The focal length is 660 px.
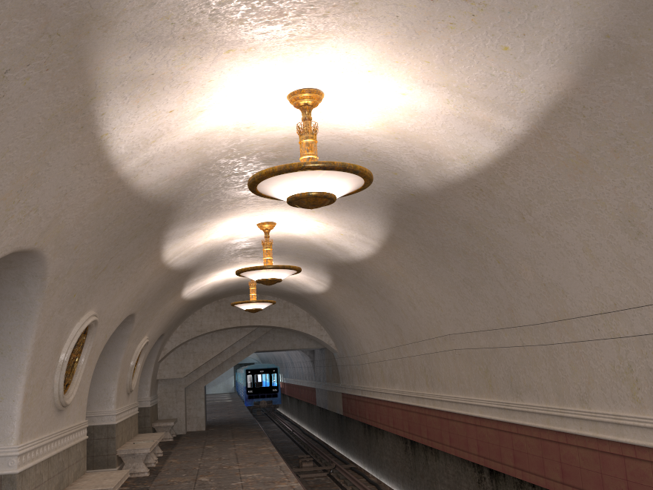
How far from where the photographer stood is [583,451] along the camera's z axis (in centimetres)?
675

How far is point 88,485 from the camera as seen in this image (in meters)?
8.13

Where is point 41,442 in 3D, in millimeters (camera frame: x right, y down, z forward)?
(-3076, 2133, 7013)

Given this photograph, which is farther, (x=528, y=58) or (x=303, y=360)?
(x=303, y=360)

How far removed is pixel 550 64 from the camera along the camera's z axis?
4311 millimetres

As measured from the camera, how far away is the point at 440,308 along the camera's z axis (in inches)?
388

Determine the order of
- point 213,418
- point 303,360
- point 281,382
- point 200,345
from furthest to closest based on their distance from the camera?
point 281,382 > point 303,360 > point 213,418 > point 200,345

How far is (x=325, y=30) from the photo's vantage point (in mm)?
4387

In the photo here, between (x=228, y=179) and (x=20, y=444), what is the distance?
3422 mm

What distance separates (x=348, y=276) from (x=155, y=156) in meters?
7.36

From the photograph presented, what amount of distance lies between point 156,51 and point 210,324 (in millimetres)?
15615

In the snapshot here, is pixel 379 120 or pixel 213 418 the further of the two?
pixel 213 418

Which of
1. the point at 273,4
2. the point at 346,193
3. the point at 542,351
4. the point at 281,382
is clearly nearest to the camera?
the point at 273,4

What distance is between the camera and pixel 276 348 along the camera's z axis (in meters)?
21.6

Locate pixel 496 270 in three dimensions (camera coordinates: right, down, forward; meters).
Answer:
(1.94, 0.29, 7.53)

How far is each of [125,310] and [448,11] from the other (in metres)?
7.58

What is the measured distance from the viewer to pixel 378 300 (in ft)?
41.1

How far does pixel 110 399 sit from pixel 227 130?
800 cm

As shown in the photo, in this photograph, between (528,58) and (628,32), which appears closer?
(628,32)

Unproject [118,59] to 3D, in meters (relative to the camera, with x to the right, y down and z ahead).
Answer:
(-1.22, -1.09, 3.84)

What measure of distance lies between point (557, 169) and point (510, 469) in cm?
472

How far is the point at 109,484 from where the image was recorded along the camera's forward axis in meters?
8.16

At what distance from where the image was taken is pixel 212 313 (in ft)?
62.7
